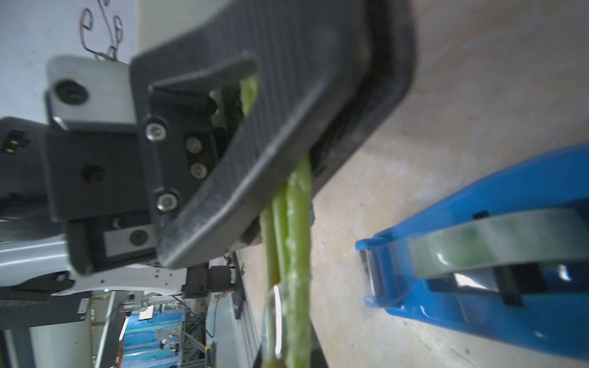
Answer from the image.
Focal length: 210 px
From the viewpoint of this photo, the blue dispenser seen at 478,271 is 0.07 metres away.
Of the spot at 98,74 and the spot at 489,151, the one in front from the camera's view is the spot at 98,74.
The spot at 414,147 is more remote from the camera than the spot at 48,100 by 0.08 metres.
The camera sees the spot at 85,271 at a depth of 0.07 metres.
The depth at the spot at 484,215 is 0.07 metres.
Relative to the camera, the spot at 111,93 sits at a depth of 0.07 metres.
